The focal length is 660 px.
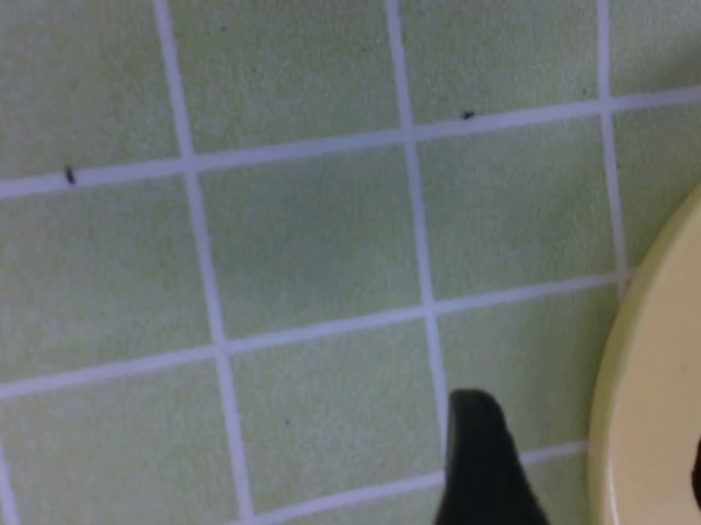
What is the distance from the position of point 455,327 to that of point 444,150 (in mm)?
54

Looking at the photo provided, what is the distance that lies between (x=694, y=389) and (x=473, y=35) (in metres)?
0.13

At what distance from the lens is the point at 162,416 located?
18.8 cm

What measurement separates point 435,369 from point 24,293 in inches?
4.67

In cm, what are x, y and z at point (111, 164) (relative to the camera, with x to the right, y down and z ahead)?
(-6.5, -2.9, 18.3)

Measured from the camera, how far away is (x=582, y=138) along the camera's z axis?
0.21 meters

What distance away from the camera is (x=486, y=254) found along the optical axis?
20.2 centimetres

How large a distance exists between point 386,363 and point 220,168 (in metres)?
0.07

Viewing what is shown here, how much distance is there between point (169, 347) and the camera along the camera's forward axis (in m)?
0.19

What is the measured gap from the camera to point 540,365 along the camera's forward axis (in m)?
0.21

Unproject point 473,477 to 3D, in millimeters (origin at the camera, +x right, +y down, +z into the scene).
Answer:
(16, 25, 82)

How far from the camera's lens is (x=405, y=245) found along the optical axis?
0.650ft

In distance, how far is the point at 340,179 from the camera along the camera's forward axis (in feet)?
0.64

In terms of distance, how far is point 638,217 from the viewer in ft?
0.69

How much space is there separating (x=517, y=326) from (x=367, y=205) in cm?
6.0

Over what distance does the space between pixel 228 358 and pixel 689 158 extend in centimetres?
15.7

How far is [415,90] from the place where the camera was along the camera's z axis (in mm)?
196

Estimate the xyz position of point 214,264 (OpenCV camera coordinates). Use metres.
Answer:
(-0.038, -0.002, 0.189)
